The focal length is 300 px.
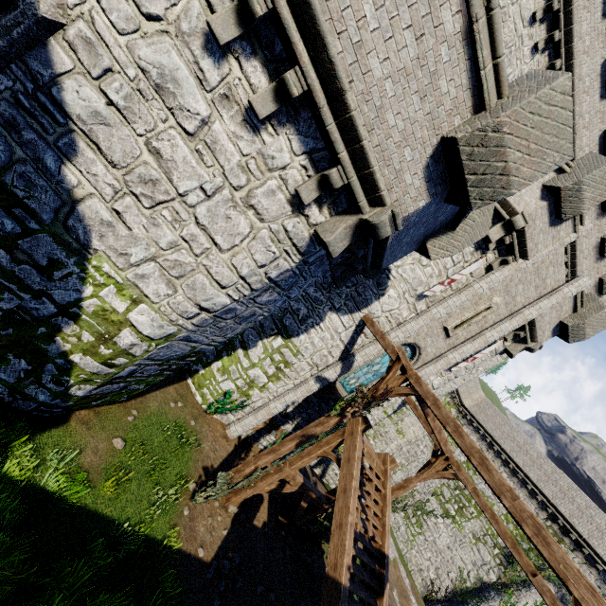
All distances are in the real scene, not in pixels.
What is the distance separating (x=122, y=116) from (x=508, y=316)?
15.7 m

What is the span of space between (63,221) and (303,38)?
4.60m

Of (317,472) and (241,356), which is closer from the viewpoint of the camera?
(241,356)

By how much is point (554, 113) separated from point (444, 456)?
11.7m

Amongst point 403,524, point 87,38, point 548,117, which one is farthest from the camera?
point 403,524

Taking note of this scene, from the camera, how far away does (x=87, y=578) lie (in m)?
5.79

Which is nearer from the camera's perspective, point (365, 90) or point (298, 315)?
point (365, 90)

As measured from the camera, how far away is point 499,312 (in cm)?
1384

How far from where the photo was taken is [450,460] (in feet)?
39.9

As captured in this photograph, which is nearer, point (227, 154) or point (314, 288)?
point (227, 154)

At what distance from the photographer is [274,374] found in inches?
497

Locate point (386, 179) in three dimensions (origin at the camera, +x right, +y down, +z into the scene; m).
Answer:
(1.47, -2.17, 5.33)

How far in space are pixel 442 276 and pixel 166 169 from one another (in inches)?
424

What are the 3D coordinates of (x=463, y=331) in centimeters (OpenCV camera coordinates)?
(736, 132, 1390)

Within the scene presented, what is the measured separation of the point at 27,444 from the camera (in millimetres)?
6102

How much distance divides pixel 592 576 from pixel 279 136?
3597 centimetres

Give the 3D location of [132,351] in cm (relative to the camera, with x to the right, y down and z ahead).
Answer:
(-358, 102, 635)

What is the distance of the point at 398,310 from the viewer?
12516 millimetres

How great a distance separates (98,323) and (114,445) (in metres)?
4.01

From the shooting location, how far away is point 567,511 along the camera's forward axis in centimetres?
2500

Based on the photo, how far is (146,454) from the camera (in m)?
8.27

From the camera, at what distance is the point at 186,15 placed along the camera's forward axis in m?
4.12

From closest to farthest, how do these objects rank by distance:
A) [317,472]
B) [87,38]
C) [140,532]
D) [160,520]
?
[87,38]
[140,532]
[160,520]
[317,472]
